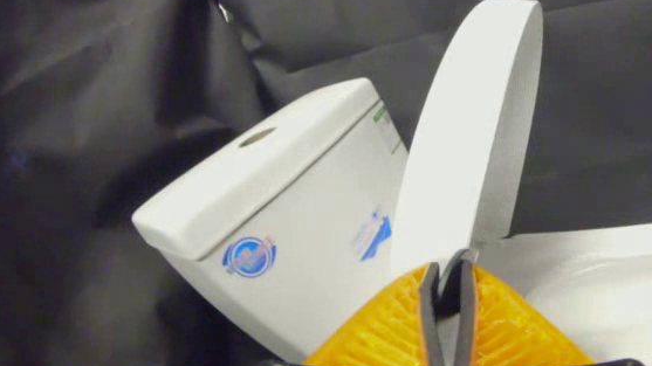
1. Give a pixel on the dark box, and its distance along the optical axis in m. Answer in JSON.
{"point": null, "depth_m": null}
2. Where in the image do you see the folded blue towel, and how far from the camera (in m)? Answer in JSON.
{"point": null, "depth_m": null}
3. white tank visible? Answer in JSON.
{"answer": true}
4. For this image, determine the depth of the surface at (x=233, y=145). Measure in m. Answer in JSON.
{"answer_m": 0.428}
